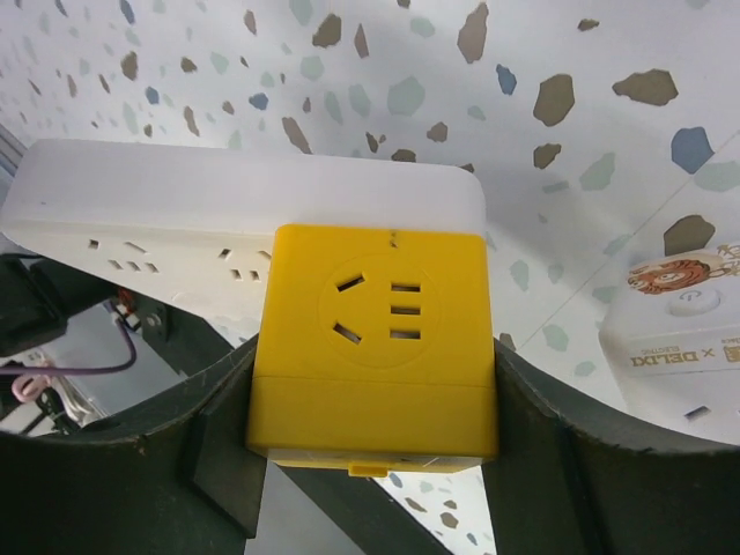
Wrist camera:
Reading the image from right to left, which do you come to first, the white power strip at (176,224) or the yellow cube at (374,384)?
The yellow cube.
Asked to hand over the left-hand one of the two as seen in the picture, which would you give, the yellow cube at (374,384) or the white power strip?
The white power strip.
